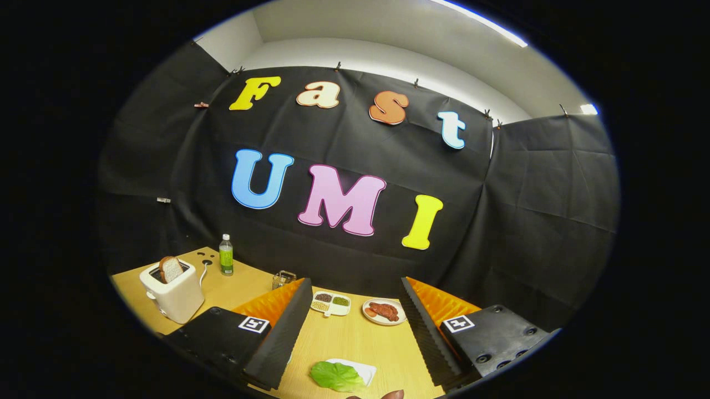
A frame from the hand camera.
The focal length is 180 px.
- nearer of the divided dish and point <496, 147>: divided dish
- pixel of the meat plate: <384, 311>
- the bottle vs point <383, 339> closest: point <383, 339>
